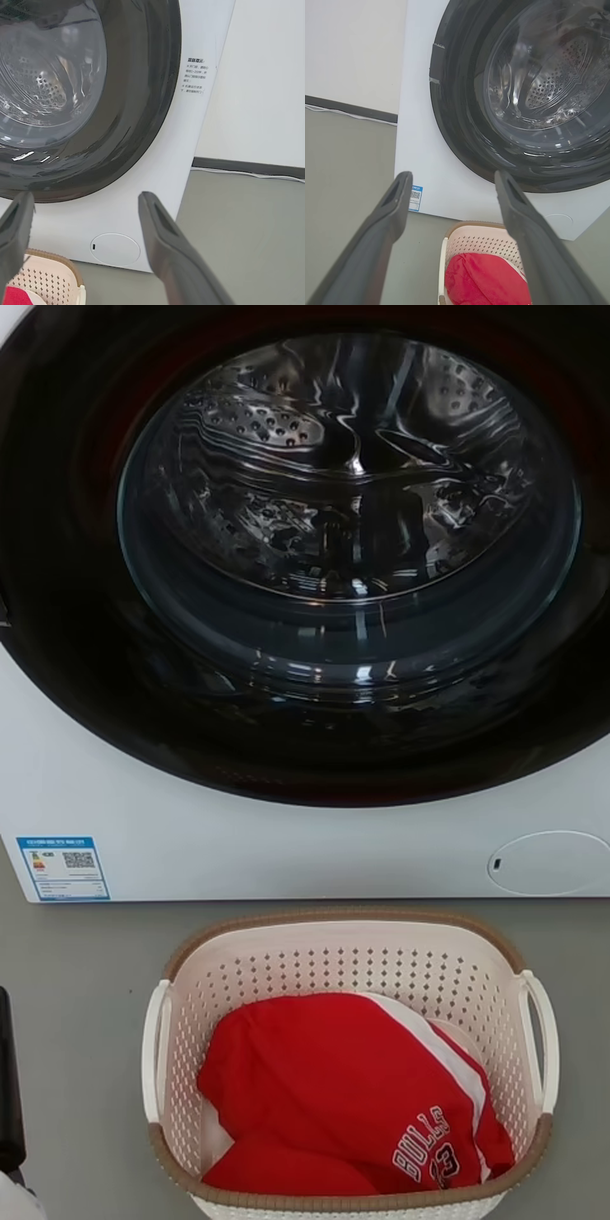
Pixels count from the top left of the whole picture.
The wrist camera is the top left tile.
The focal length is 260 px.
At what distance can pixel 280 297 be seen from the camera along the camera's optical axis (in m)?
0.648

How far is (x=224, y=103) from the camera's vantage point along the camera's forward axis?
88.3 cm

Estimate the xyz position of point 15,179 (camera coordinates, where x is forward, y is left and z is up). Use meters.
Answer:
(0.424, 0.243, -0.051)

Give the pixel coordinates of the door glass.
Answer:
[29, 1]

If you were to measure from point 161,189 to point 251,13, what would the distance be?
0.555 metres

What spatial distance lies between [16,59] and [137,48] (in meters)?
0.204

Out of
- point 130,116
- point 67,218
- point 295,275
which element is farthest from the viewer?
point 295,275

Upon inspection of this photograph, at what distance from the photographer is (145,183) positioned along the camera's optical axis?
0.470 meters

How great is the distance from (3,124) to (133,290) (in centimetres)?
44.4

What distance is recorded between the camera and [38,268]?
45.4 centimetres

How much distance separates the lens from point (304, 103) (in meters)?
0.896

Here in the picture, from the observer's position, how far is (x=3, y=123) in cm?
41.7

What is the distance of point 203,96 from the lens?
0.406m

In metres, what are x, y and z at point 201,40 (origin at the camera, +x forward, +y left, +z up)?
(0.370, -0.063, 0.147)

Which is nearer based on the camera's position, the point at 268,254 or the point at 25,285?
the point at 25,285

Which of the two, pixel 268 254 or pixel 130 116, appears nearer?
pixel 130 116

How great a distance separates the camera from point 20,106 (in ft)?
1.365

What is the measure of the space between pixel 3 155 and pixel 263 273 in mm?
657
